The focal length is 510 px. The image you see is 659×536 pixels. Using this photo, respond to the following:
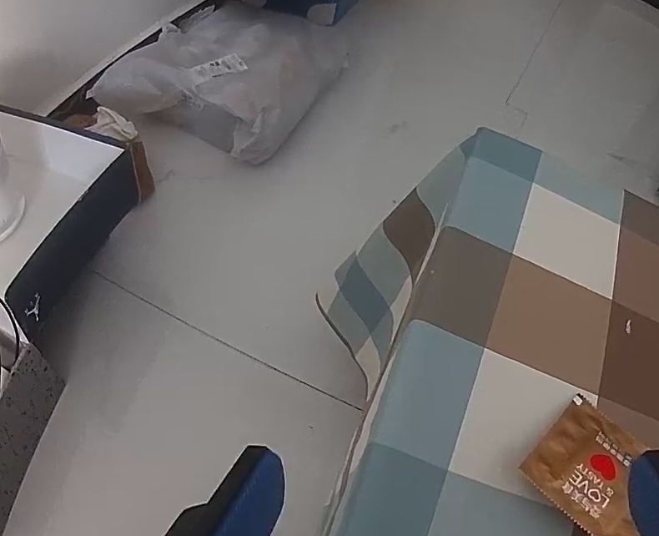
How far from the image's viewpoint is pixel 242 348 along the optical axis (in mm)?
687

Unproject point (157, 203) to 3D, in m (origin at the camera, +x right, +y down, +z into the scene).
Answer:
(-0.286, -0.109, 0.811)

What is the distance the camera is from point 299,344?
2.288 feet

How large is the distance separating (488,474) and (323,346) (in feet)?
1.67

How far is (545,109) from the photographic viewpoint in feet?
3.56

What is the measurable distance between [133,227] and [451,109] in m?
0.67

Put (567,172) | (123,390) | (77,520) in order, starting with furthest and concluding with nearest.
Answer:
(123,390), (77,520), (567,172)

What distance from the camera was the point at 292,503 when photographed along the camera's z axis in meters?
0.58

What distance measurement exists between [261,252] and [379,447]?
593 millimetres

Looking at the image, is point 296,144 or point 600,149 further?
point 600,149

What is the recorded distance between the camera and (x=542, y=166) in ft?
1.02

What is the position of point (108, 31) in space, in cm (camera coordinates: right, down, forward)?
(-45.0, -45.7, 86.2)

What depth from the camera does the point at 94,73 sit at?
87.5 cm

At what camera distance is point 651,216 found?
29.8 centimetres

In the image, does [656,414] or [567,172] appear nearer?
[656,414]

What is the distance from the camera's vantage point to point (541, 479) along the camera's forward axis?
0.19m

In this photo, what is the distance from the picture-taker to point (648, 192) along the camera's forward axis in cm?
97.3

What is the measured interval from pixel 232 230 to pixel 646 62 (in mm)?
1440

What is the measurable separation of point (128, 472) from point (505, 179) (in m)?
0.55

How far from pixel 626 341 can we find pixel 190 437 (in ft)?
1.75

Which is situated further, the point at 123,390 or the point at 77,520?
the point at 123,390

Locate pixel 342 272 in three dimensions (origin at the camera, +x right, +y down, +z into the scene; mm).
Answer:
(14, 5, 549)

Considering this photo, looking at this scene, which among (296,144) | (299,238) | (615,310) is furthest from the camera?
(296,144)
